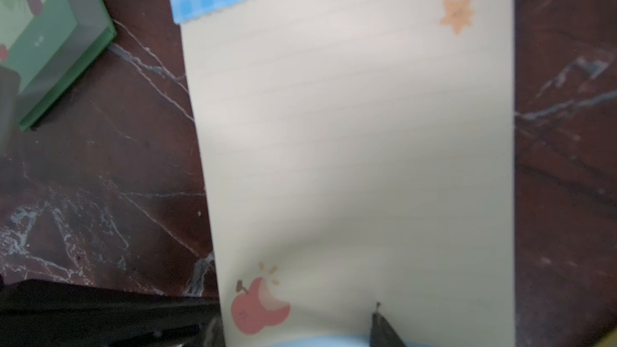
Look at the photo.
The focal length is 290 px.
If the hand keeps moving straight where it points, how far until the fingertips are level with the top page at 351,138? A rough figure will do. Roughly 2 cm ahead of the tips.
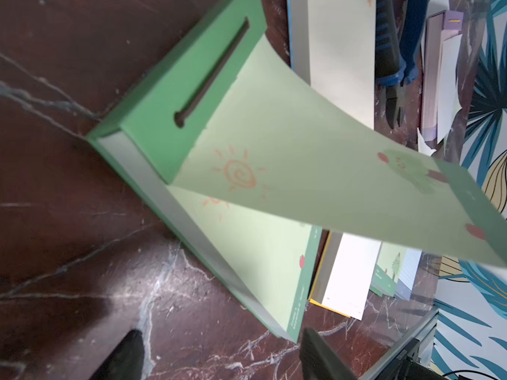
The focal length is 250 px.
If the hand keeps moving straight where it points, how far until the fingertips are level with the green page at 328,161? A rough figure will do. Roughly 3 cm ahead of the tips.
